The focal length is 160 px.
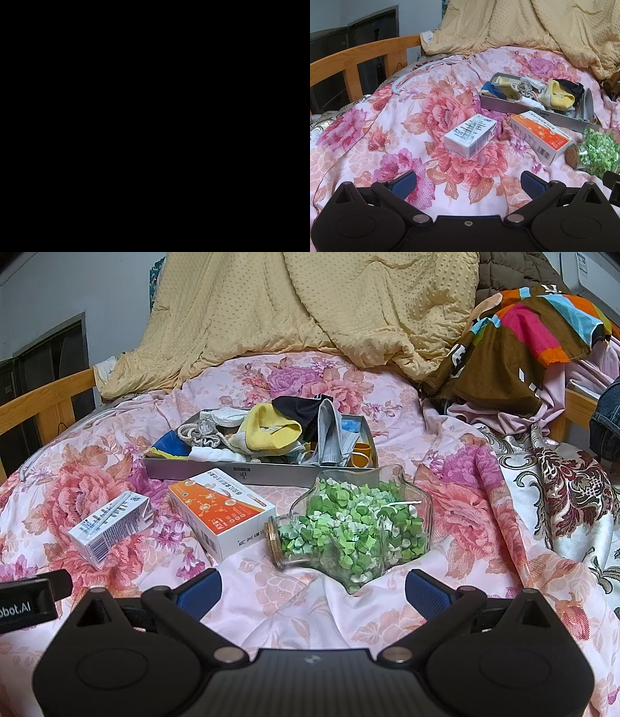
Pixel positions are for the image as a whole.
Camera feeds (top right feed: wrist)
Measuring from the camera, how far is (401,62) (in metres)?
0.600

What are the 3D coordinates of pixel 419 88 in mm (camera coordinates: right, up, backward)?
(-100, 82, -337)

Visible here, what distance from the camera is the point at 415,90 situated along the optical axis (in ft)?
1.085

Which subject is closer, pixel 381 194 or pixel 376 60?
pixel 381 194

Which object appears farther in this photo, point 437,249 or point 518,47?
point 518,47

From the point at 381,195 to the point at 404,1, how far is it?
1.703 m

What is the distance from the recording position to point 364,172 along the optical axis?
0.191 metres

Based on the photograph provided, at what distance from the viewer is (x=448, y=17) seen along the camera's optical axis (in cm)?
93.5

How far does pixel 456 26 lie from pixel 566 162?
97.8cm

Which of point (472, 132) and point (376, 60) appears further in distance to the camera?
point (376, 60)

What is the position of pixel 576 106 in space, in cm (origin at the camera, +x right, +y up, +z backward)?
(30.0, 5.6, -35.7)

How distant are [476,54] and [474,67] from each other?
0.665ft

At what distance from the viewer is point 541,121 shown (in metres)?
0.337

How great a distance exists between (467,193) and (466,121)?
0.162m

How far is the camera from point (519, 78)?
1.949 feet

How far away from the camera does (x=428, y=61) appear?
641 millimetres

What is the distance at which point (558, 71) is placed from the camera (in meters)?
0.607
